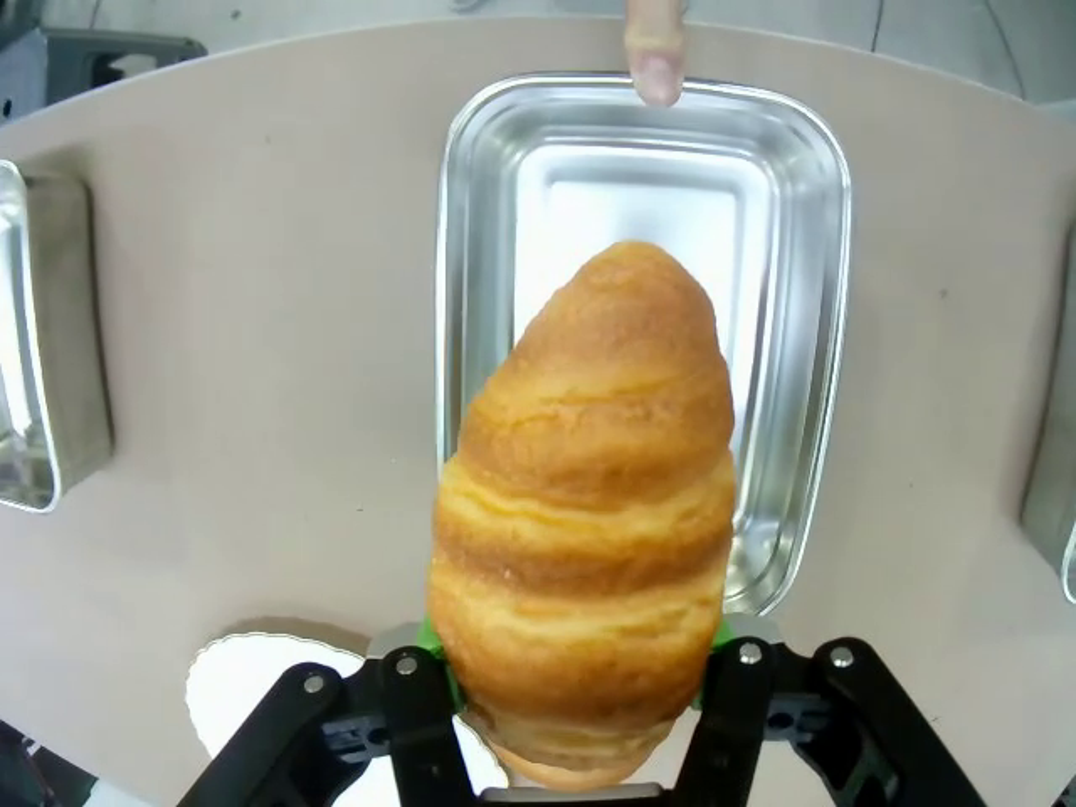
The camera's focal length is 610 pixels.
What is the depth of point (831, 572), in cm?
25.7
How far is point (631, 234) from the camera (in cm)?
22.3
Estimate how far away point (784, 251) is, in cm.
21.0
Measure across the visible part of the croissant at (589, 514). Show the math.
Physical size: about 5.2 cm
Endpoints: (436, 501), (732, 526)
Apparent size = sqrt((732 - 436)^2 + (526 - 501)^2) = 297 px
